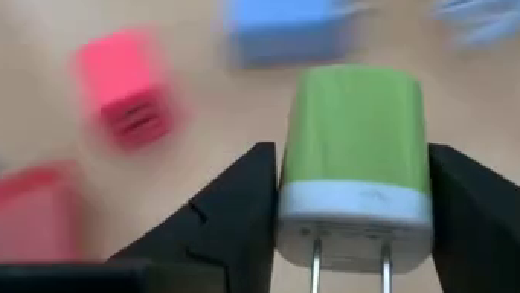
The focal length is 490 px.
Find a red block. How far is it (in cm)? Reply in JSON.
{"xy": [121, 77], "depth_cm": 20.1}
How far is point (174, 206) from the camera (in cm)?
19.9
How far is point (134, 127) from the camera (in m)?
0.209
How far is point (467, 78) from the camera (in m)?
0.230
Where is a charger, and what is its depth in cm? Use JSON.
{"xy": [354, 191], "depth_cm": 8.1}
